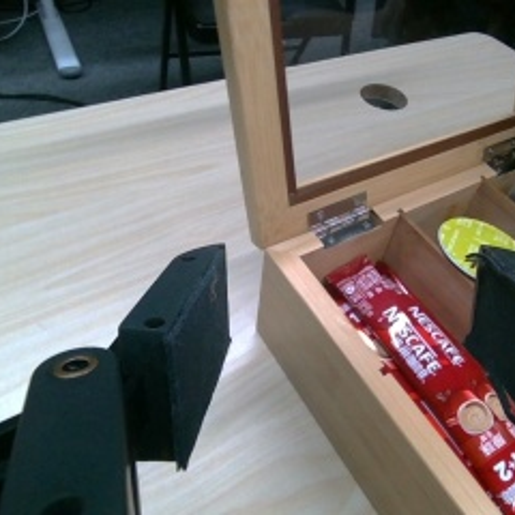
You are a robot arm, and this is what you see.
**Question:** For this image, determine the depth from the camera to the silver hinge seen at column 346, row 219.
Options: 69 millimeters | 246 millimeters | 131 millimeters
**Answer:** 246 millimeters

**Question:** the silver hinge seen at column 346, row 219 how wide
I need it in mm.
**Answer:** 18 millimeters

